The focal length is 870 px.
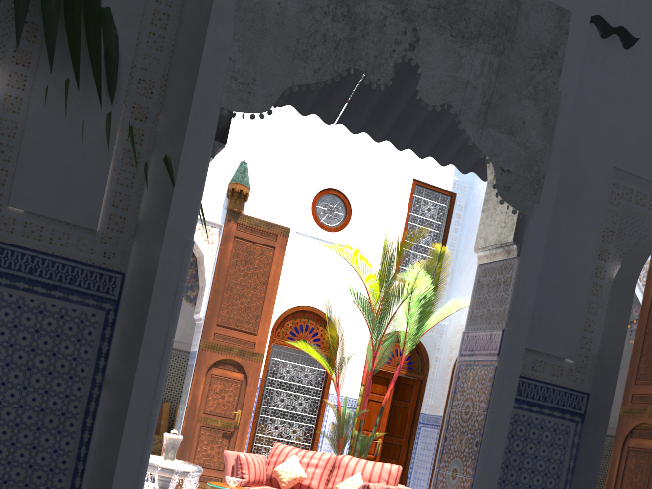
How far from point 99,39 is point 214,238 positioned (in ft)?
16.0

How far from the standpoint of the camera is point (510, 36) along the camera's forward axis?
9.99 ft

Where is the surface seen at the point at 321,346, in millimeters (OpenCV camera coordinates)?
(-43, 914, 7896)

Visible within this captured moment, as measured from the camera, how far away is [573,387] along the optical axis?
3329 millimetres

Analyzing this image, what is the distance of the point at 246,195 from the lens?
7.73 metres

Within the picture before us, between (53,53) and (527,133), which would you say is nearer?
(53,53)

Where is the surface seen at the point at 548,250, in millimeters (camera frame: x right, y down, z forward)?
(847, 23, 3345)

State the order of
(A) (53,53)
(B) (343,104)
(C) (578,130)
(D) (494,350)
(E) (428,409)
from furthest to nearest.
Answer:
1. (E) (428,409)
2. (B) (343,104)
3. (C) (578,130)
4. (D) (494,350)
5. (A) (53,53)

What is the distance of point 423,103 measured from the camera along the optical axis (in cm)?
291

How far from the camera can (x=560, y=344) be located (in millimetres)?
3320

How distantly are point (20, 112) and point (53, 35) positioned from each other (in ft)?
0.80

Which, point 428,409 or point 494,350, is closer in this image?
point 494,350

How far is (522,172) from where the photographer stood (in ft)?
9.87

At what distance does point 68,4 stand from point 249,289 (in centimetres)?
500

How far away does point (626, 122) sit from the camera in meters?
3.54

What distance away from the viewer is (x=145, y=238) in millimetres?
2840

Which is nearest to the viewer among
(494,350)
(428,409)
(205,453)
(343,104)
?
(494,350)

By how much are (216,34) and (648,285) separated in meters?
3.92

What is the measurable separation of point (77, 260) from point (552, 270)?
173 cm

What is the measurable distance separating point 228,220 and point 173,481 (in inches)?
129

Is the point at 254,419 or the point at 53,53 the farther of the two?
the point at 254,419

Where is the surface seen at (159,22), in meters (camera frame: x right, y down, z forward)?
(-0.51, -0.67, 2.94)

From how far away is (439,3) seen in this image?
2.97 m
